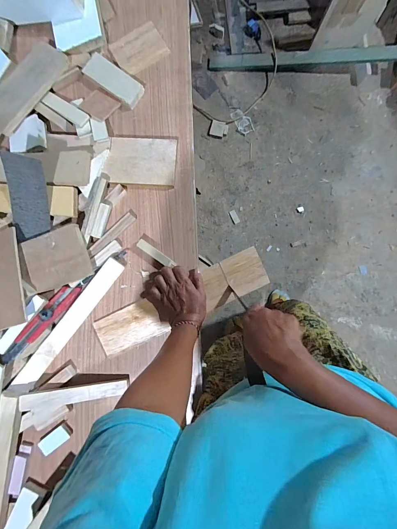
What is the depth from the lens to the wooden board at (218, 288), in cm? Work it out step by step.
Opposite edges: (99, 341), (262, 262)
True span parallel to the image plane ≈ 33.6 cm
Span in the image = sqrt((262 - 99)^2 + (341 - 262)^2) = 181 px
Focal length ≈ 270 px
Distance from the camera = focal length * true span / span in the image = 270 * 33.6 / 181 = 50.1 cm
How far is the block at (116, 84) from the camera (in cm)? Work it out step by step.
Opposite edges: (86, 62), (139, 100)
True span parallel to the image plane ≈ 12.5 cm
Span in the image = sqrt((139 - 86)^2 + (100 - 62)^2) = 65 px
Distance from the camera = focal length * true span / span in the image = 270 * 12.5 / 65 = 51.9 cm
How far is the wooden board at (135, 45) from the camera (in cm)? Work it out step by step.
Opposite edges: (116, 62), (161, 35)
True span parallel to the image plane ≈ 10.3 cm
Span in the image = sqrt((161 - 116)^2 + (62 - 35)^2) = 52 px
Distance from the camera = focal length * true span / span in the image = 270 * 10.3 / 52 = 53.5 cm
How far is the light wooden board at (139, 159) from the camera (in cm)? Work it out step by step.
Opposite edges: (105, 163), (176, 163)
True span parallel to the image plane ≈ 13.4 cm
Span in the image = 176 - 105 = 71 px
Distance from the camera = focal length * true span / span in the image = 270 * 13.4 / 71 = 51.0 cm
